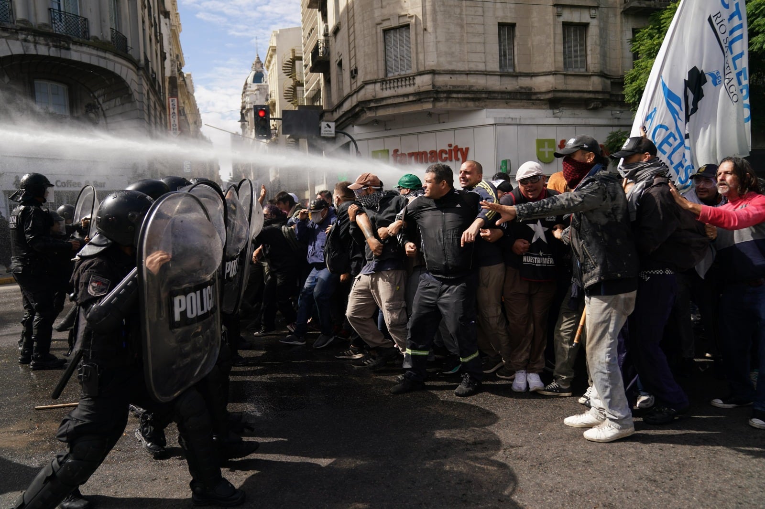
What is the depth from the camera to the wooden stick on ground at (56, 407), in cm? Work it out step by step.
Opposite edges: (34, 408), (78, 404)
Actual size across the line of sight ≈ 36.8 cm
Size in pixels = sqrt((78 - 34)^2 + (408 - 404)^2) = 44 px
Focal length ≈ 570 px
Depth = focal length * actual size / size in pixels = 570 * 36.8 / 44 = 476.7 cm
